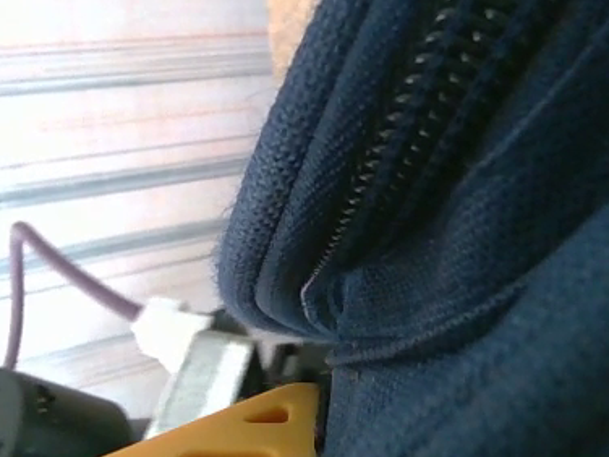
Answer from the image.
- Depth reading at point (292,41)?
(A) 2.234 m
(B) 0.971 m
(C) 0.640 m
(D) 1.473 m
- (C) 0.640 m
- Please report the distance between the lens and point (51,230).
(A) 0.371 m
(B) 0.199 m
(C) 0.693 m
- (C) 0.693 m
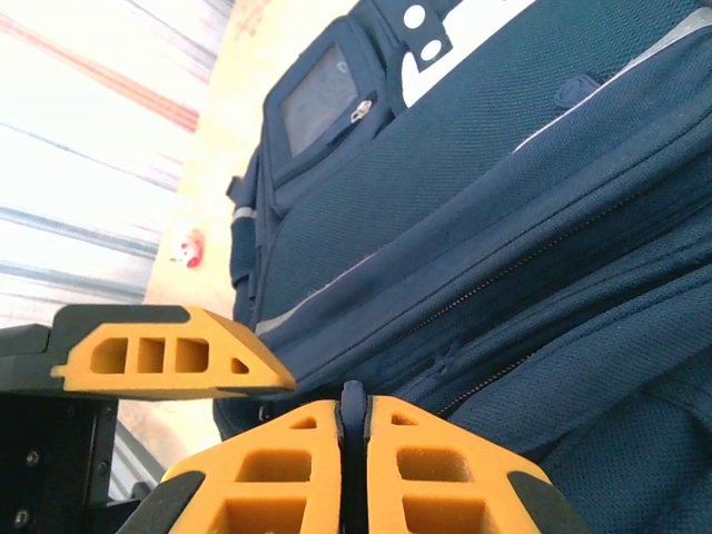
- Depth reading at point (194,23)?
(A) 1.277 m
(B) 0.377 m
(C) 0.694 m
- (C) 0.694 m
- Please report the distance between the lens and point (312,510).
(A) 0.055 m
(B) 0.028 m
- (A) 0.055 m
